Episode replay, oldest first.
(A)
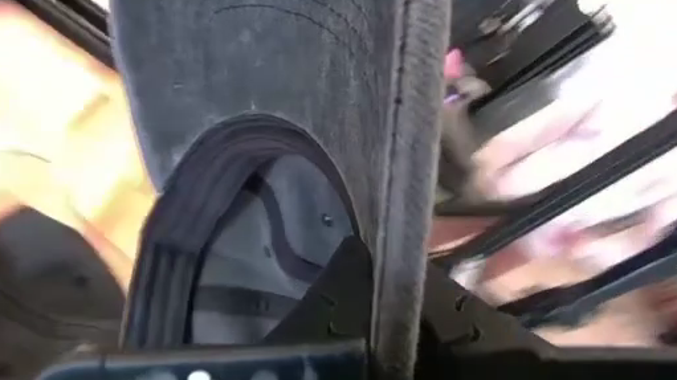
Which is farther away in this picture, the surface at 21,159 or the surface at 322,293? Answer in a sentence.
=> It would be the surface at 21,159.
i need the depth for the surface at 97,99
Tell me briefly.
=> Roughly 52.2 centimetres.
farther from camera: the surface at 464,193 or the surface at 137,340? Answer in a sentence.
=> That would be the surface at 464,193.
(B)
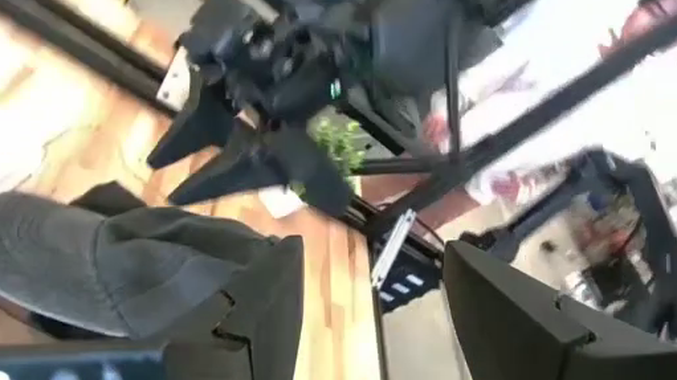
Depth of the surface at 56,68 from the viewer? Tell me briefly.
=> About 52.2 centimetres from the camera.
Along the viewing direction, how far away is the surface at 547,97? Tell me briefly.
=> Roughly 62.2 centimetres.
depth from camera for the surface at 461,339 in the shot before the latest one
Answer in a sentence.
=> It's 6.1 centimetres away.
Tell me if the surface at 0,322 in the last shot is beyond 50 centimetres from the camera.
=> no
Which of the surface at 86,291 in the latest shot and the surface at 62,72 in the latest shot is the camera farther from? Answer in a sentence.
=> I think the surface at 62,72 in the latest shot.
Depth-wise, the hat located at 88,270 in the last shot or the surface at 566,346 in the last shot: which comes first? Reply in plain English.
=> The surface at 566,346 in the last shot, by the look of it.
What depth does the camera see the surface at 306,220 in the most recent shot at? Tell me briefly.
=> Depth: 71.0 centimetres.
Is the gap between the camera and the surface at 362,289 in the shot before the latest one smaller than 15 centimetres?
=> yes
